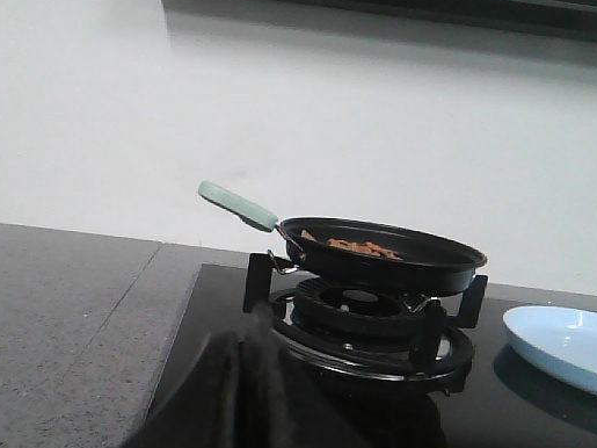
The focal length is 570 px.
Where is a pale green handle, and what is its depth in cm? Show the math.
Pixel: (237, 204)
Opposite edges: (198, 187), (277, 226)
Size in pixels = √((277 - 198)² + (226 - 187)²) = 88 px
True size ≈ 6.6 cm
Distance from the camera = focal length × true size / size in pixels = 570 × 6.6 / 88 = 42.8 cm
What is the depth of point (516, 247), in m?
0.751
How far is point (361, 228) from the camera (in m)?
0.548
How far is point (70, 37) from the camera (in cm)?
69.9
